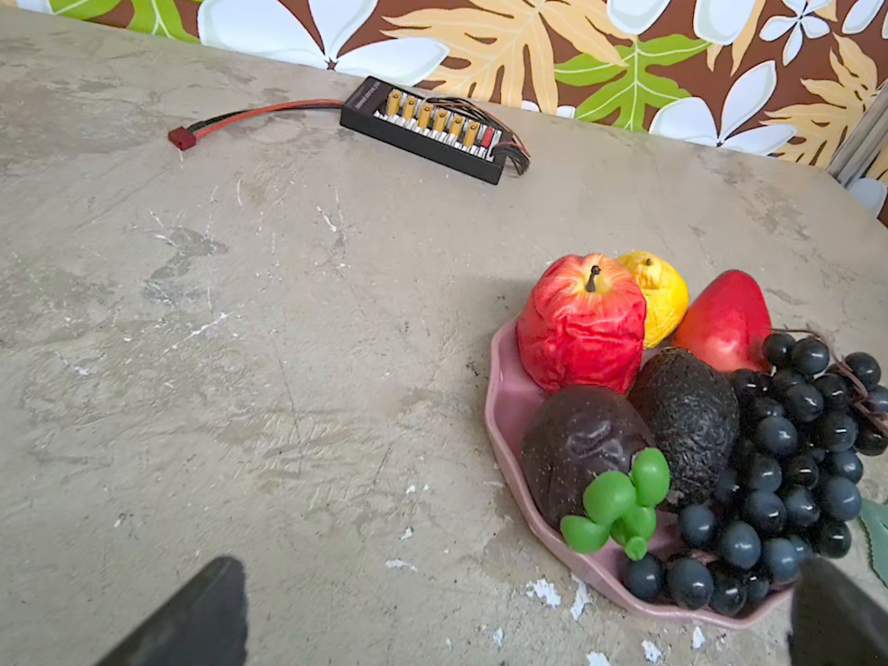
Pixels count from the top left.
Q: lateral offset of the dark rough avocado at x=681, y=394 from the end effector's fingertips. Measured sideways from the fingers, the position of the dark rough avocado at x=681, y=394 is 8.0 centimetres to the right.
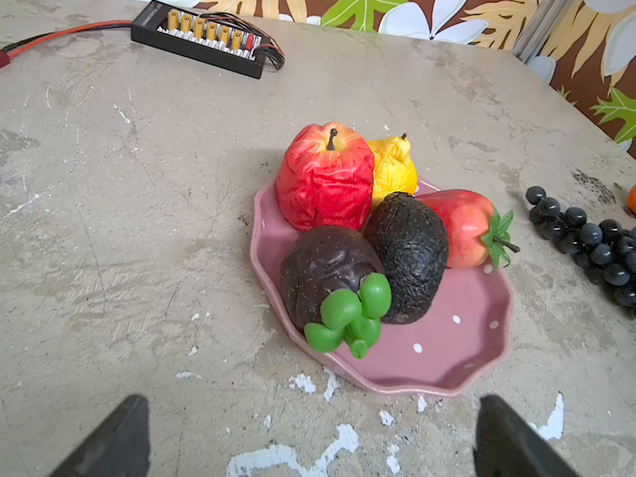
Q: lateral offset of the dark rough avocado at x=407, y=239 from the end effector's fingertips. Measured sideways from the fingers, the position of the dark rough avocado at x=407, y=239 is 5.8 centimetres to the right.
